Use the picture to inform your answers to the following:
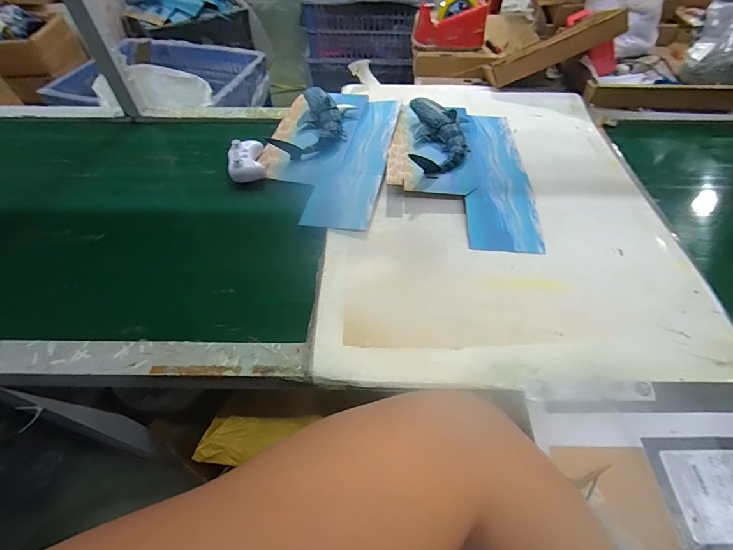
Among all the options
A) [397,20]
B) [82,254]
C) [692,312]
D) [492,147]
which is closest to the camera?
[692,312]

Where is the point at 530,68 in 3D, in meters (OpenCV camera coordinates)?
(0.424, -0.533, 0.936)

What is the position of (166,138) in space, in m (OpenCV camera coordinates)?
(-0.503, -0.345, 0.913)

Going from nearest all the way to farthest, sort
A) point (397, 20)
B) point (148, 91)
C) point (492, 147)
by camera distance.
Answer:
1. point (492, 147)
2. point (148, 91)
3. point (397, 20)

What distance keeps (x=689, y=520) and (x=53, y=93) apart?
2608 mm

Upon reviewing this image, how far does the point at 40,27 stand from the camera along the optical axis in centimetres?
180.4

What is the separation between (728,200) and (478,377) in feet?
4.281

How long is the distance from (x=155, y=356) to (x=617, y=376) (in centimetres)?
64.0

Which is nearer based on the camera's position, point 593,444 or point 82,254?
point 593,444

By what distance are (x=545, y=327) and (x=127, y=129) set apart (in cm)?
105.7

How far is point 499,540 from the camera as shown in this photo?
24.5 cm

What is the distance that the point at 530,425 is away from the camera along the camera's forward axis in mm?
450

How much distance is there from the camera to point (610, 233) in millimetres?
655

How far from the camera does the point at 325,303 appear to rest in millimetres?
559

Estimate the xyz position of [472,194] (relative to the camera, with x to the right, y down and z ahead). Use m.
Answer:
(0.202, -0.154, 0.691)

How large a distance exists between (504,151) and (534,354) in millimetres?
470

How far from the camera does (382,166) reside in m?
0.745

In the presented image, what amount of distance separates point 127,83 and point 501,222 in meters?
0.917

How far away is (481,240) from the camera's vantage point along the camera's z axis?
64.0cm

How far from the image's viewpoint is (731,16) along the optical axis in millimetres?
934

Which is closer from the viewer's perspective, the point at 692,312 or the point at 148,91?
the point at 692,312

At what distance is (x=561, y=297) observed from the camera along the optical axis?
568mm

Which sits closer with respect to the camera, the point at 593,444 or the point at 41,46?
the point at 593,444
